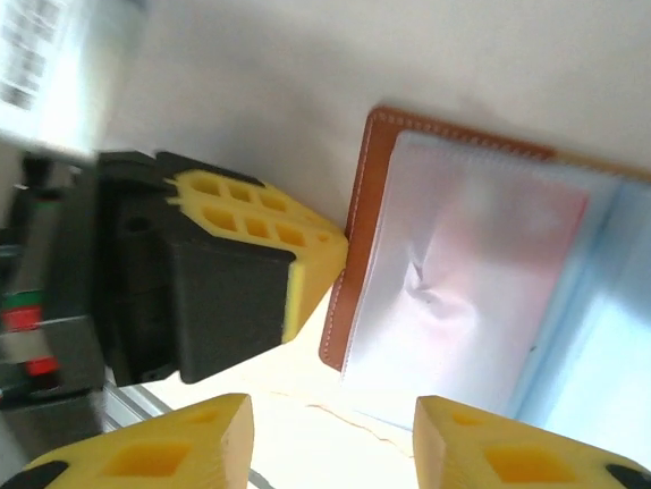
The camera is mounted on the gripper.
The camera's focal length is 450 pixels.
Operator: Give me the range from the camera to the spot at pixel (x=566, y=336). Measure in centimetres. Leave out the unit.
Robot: 14
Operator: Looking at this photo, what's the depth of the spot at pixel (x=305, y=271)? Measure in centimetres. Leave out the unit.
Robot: 13
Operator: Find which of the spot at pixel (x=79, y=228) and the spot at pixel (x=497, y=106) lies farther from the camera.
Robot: spot at pixel (x=497, y=106)
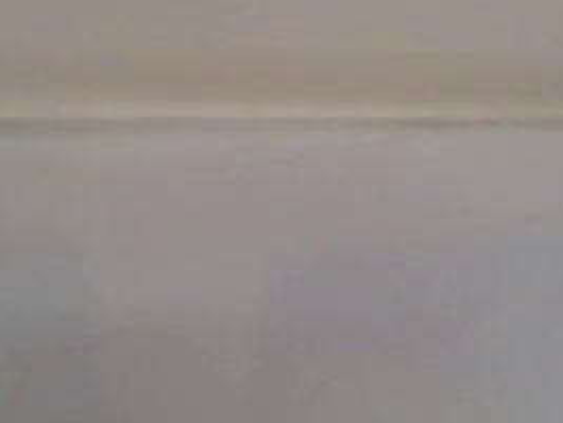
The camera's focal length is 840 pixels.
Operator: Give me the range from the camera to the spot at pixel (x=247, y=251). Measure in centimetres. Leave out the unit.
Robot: 40
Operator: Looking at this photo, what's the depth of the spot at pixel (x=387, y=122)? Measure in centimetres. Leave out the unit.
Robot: 48
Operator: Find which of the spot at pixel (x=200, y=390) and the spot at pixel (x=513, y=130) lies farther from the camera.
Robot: spot at pixel (x=513, y=130)
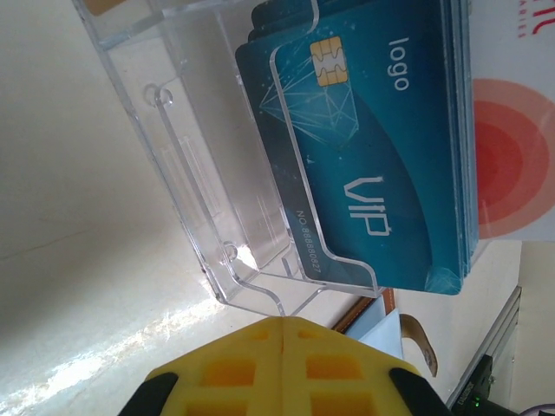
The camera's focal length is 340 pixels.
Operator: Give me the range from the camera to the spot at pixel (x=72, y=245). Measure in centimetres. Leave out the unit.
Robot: 10
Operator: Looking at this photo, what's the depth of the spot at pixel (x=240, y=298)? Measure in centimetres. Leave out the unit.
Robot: 14
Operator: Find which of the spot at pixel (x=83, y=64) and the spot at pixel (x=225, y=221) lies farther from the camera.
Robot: spot at pixel (x=225, y=221)
